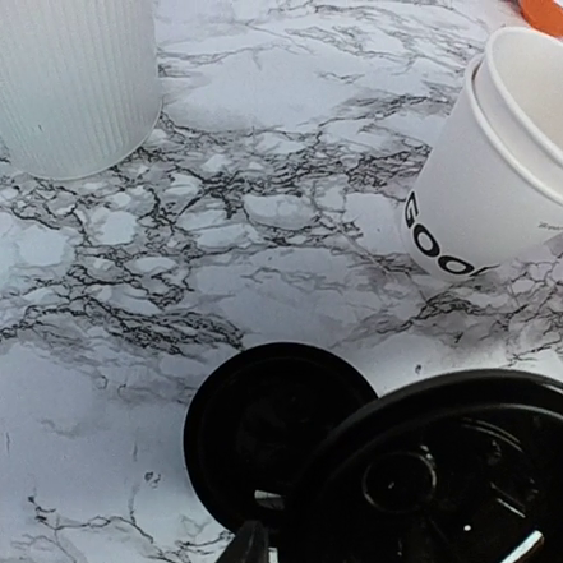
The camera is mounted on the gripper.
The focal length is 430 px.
(1) Determine whether the white cup at (549, 105) is positioned to the right of the gripper in the frame.
Solution: yes
(2) What three-part shift, in the hand's frame, reaches the ribbed white holder at (61, 69)?
Solution: 0.121 m to the left, 0.126 m up and 0.111 m forward
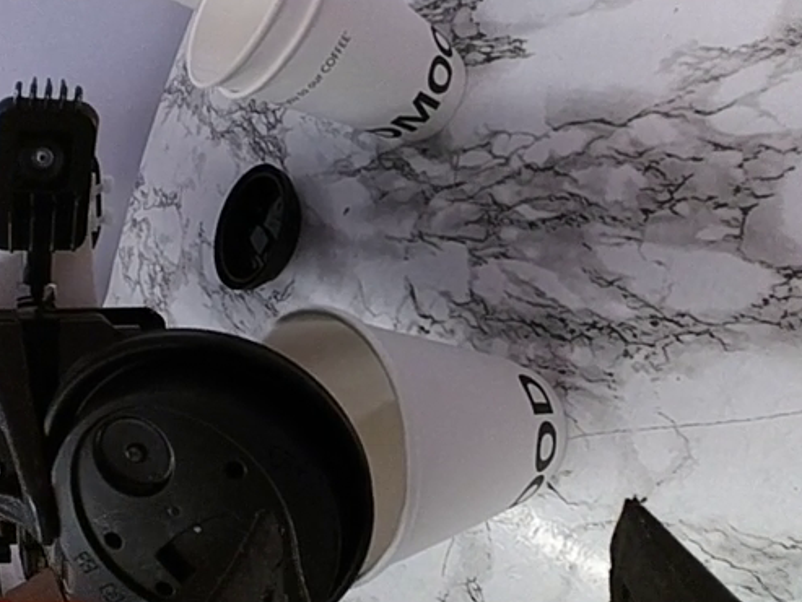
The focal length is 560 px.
(3) Determine whether the white cup at (296, 30) is positioned to the right of the gripper in the frame.
Solution: no
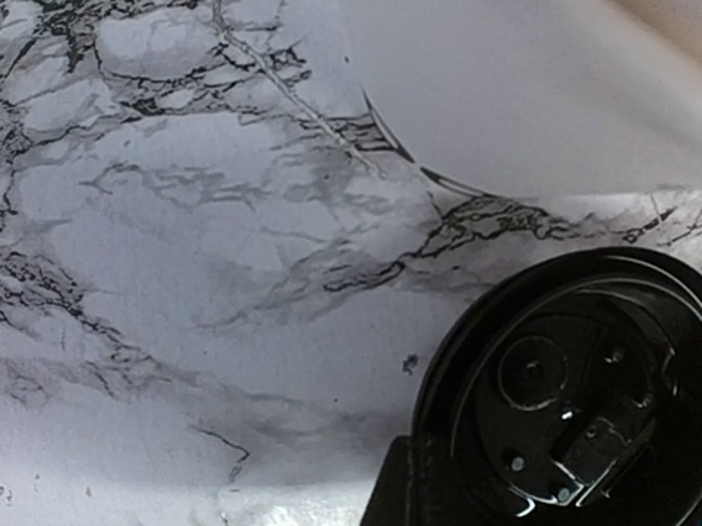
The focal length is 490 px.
(4) Determine whether the lid at (588, 390) is positioned to the right of the gripper in the frame.
Solution: yes
